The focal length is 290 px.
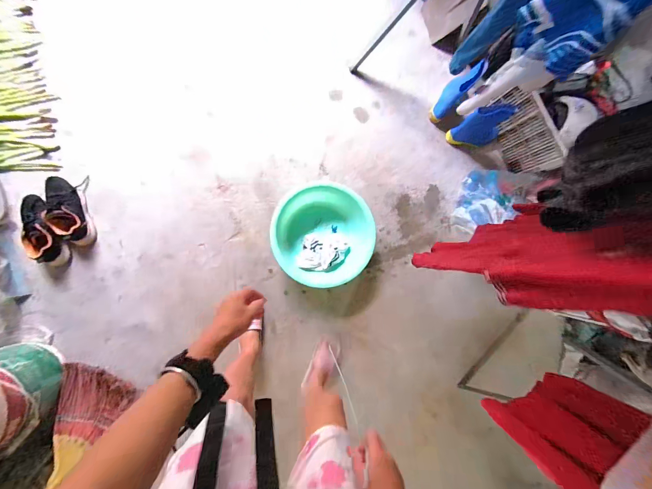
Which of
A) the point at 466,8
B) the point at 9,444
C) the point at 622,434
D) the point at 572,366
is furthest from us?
the point at 572,366

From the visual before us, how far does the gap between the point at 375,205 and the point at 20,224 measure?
4.003 feet

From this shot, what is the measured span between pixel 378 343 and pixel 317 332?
27.5 cm

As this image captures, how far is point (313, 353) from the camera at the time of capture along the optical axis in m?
1.12

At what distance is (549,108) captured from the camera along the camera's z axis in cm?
111.8

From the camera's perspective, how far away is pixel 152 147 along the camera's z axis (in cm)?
108.1

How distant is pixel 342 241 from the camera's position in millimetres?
1123

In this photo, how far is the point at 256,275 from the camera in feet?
3.63

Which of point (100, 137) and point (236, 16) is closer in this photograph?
point (100, 137)

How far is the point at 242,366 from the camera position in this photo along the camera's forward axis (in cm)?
77.0

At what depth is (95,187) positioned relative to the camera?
1015 mm

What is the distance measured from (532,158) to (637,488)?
1127 mm

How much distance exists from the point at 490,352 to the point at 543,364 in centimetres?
25.3

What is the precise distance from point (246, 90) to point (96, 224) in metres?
0.76

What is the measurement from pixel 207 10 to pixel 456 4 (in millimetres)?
1043

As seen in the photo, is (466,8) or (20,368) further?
(466,8)

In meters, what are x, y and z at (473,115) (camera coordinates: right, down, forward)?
(0.573, -0.502, 1.125)

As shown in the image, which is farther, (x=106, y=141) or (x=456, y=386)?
(x=456, y=386)

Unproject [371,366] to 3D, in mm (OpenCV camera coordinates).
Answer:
(187, 498, 1189)

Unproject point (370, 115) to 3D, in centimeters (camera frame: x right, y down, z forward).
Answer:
(18.6, -54.1, 121.7)

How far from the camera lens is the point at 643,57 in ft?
3.61

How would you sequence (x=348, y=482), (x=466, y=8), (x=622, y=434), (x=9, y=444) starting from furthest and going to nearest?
(x=466, y=8)
(x=9, y=444)
(x=622, y=434)
(x=348, y=482)

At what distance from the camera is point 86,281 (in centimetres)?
101.3
